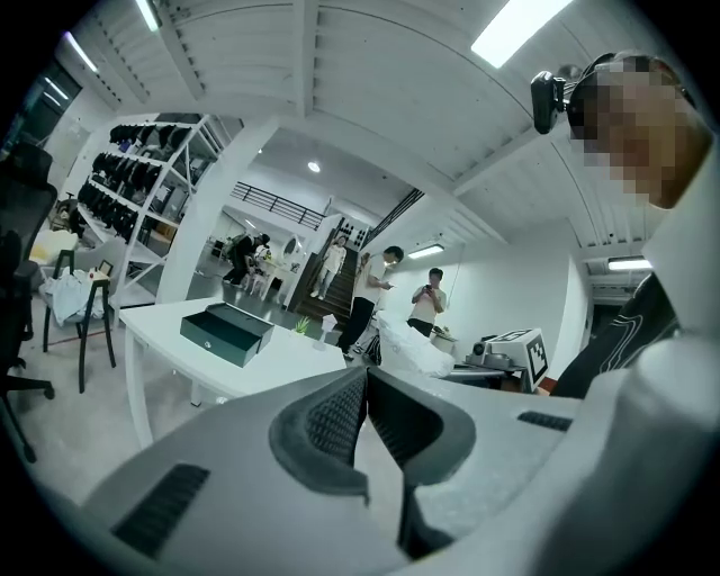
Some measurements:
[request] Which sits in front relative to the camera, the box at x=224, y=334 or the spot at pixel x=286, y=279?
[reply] box at x=224, y=334
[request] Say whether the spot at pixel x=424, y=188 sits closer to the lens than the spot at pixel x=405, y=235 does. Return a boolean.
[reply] true
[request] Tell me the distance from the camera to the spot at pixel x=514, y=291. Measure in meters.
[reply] 1.78
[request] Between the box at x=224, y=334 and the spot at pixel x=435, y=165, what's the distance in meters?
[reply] 2.43
